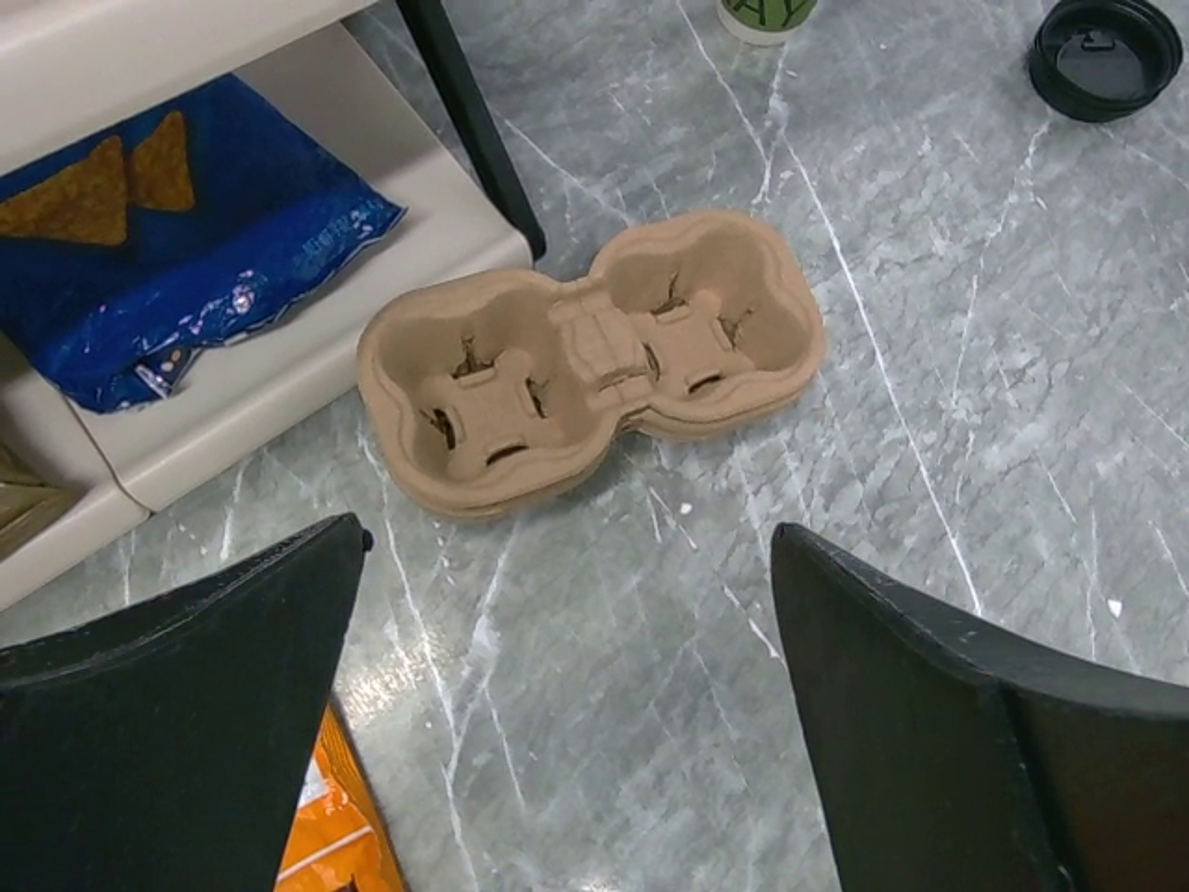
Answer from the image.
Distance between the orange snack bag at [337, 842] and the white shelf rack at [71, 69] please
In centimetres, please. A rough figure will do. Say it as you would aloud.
twenty-nine centimetres
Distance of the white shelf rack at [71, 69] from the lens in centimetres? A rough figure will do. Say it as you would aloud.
sixteen centimetres
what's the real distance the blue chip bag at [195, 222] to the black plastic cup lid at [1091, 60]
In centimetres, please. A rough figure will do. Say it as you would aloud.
fifty-eight centimetres
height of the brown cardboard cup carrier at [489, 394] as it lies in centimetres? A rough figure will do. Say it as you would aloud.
seven centimetres
